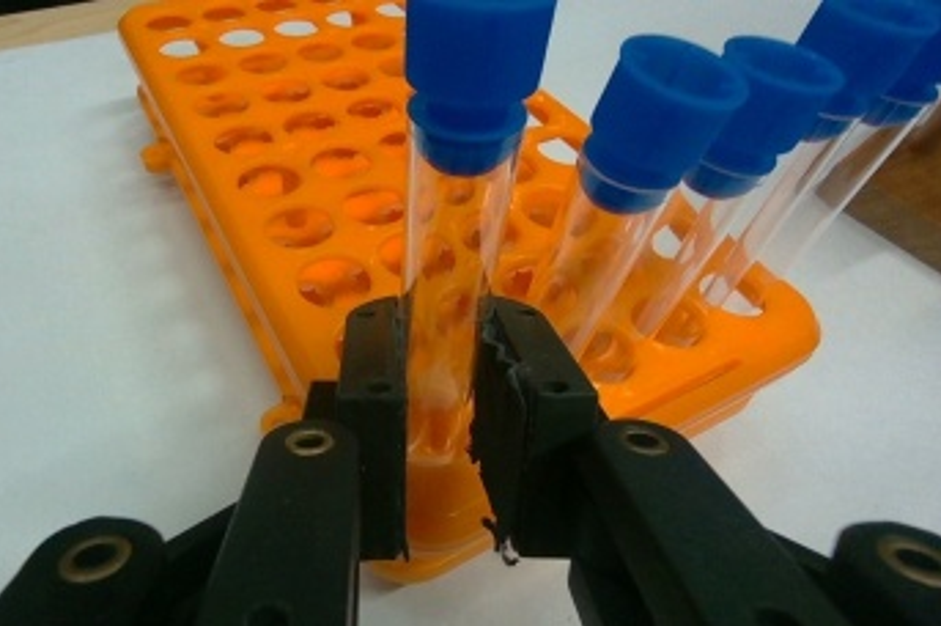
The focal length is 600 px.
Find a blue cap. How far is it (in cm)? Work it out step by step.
Location: (475, 50)
Edge pixels: (415, 87), (533, 87)
Size in the image = 533 - 415 = 118 px
Physical size ≈ 1.1 cm
Depth = focal length · physical size / size in the image = 600 · 1.1 / 118 = 5.6 cm
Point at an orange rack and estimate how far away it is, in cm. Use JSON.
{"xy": [272, 91], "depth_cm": 20.8}
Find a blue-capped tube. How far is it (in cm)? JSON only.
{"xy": [673, 94], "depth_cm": 7.0}
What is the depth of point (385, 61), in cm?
22.1
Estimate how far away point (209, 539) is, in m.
0.068
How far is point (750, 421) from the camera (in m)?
0.183
